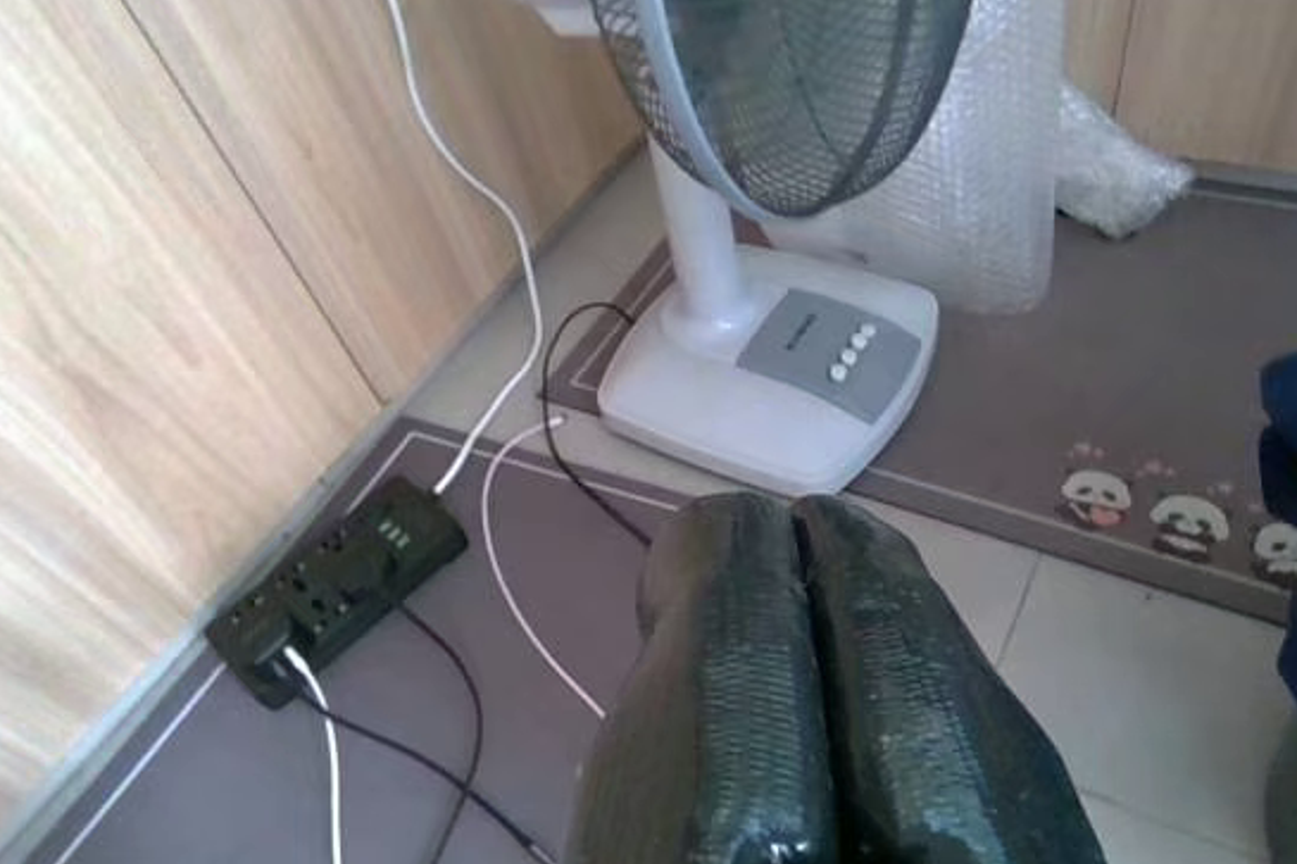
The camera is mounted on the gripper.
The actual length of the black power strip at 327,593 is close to 19.5 cm.
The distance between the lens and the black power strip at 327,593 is 74.2 cm.
